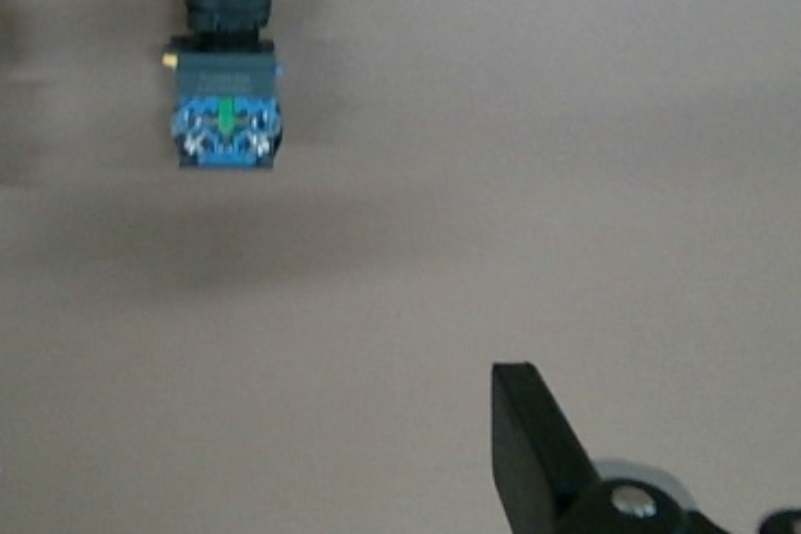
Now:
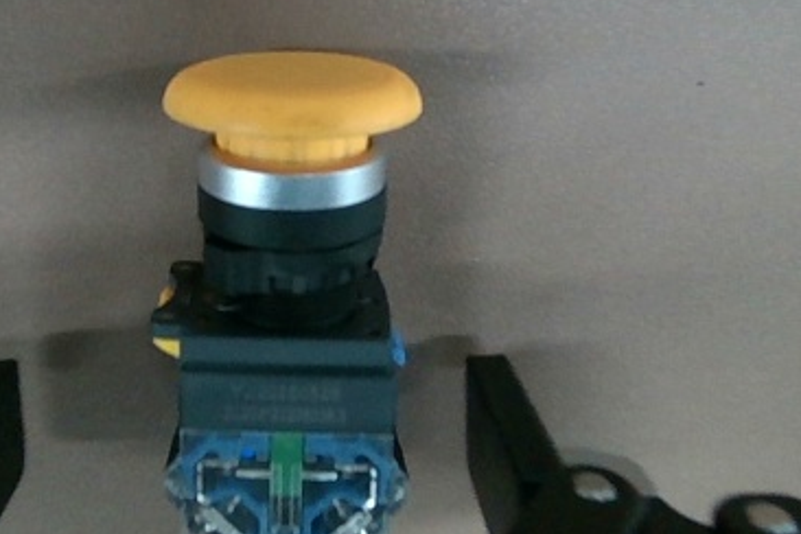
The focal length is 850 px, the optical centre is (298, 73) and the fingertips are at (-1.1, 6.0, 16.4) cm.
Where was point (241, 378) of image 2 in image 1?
[205, 72]
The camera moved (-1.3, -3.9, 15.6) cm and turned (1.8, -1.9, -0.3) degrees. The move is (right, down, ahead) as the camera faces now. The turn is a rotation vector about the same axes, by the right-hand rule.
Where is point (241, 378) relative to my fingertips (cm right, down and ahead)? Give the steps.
Same point in image 1: (205, 72)
Lens distortion: small
With the camera's turn undone = (205, 72) rotated by (-1.8, 1.9, 0.3) degrees = (233, 98)
Shift in y = 98 - 378 = -280 px
Pixels from centre = 98 - 73 = 25 px
Depth = (focal length × move down - pixels from centre × move ahead) / shift = (850 × (-3.9) - 25 × 15.6) / (-280) = (-3315 - 390) / (-280) = -3705 / (-280) = 13.2 cm
Right of the camera = (x - centre x) × depth / focal length = (241 - 298) × 13.2 / 850 = -0.9 cm
Down from the camera = (y - centre y) × depth / focal length = (378 - 73) × 13.2 / 850 = 4.7 cm
Offset = (right, down, depth) - fingertips = (-0.9, 4.7, 13.2) - (-1.1, 6.0, 16.4) = (0.2, -1.3, -3.2) cm
If I closed now, would that point be between the fingertips? maybe
